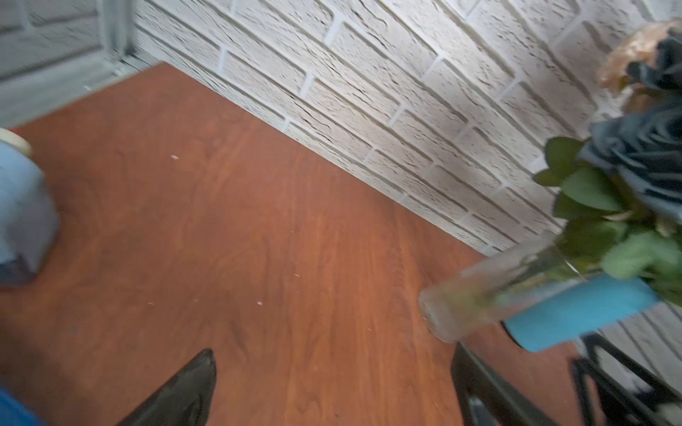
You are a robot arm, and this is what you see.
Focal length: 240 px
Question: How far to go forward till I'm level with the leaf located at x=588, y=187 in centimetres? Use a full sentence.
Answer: The leaf located at x=588, y=187 lies ahead of the gripper tips, along the gripper axis, by 15.6 cm.

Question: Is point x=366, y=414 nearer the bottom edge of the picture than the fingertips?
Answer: Yes.

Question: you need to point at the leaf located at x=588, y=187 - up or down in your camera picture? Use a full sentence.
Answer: Seen from the hand camera, aiming at the leaf located at x=588, y=187 calls for a shift up.

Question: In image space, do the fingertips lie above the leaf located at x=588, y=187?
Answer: No.

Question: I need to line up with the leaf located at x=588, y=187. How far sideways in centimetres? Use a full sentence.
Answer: The side-to-side move that centers the gripper on the leaf located at x=588, y=187 is 24.8 cm right.

